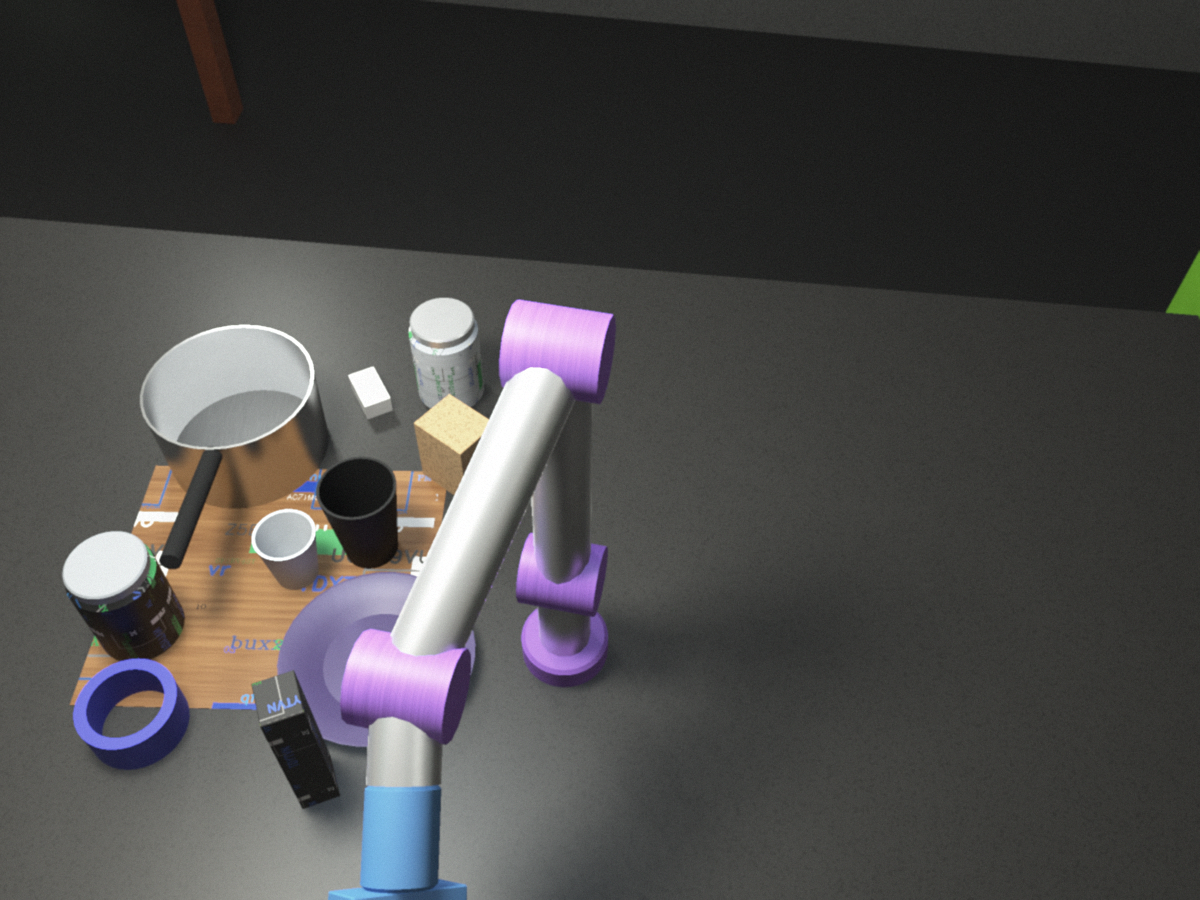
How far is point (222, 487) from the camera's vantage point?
4.217ft

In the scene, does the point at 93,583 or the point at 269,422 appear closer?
the point at 93,583

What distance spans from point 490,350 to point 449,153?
5.622 feet

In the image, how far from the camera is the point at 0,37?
3.41m

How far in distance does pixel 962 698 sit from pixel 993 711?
0.03m

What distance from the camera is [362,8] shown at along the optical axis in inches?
139.31

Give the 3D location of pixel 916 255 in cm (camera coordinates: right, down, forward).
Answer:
(80.4, -49.4, 278.0)

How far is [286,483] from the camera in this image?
1317mm

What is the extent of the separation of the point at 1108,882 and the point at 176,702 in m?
0.93

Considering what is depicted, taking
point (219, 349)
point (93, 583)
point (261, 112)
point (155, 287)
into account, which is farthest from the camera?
point (261, 112)

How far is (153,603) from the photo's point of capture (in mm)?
1134

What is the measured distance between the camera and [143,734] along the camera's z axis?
1.08 metres

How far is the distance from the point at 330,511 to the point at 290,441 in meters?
0.11

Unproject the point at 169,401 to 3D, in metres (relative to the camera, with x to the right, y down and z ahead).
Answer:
(-0.532, -0.060, 1.352)

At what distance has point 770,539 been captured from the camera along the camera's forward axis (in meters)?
1.30

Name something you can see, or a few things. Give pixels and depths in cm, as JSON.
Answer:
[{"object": "cup", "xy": [358, 498], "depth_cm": 126.3}, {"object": "block", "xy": [370, 392], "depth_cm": 141.0}]

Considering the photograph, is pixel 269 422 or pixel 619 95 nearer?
pixel 269 422

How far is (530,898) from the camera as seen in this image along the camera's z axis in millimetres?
1031
